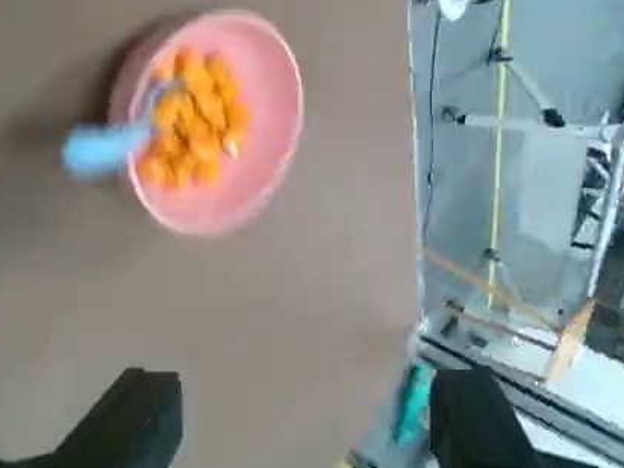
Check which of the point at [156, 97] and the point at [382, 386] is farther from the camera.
the point at [382, 386]
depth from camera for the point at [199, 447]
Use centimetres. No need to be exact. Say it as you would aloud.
fifty-five centimetres
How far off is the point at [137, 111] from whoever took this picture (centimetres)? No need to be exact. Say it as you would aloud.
thirty-three centimetres
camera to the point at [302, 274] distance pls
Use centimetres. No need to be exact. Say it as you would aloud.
fifty-nine centimetres
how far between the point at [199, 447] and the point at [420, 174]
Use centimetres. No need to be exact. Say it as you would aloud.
two hundred sixteen centimetres
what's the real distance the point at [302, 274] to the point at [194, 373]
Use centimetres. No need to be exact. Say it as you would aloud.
fourteen centimetres
